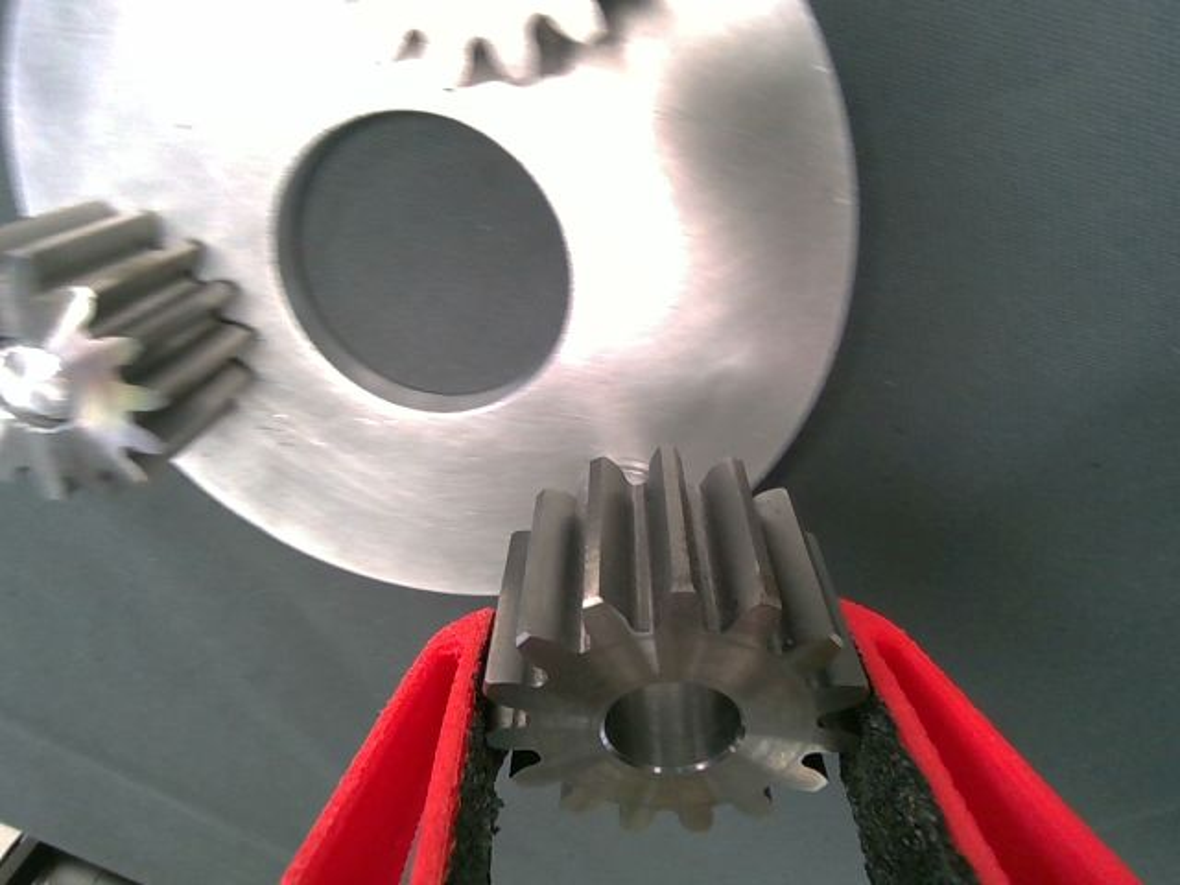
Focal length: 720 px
> How far away does the round silver disc sit from the point where this was shot? Roughly is fine. Tell me briefly.
The depth is 101 millimeters.
> For a two-finger grasp, how wide is the gear near (673, 664)? Roughly is fine. Tell me briefly.
Somewhere near 41 millimeters.
> Range to the gear near (673, 664)? Roughly is fine. Tell me briefly.
Maybe 75 millimeters.
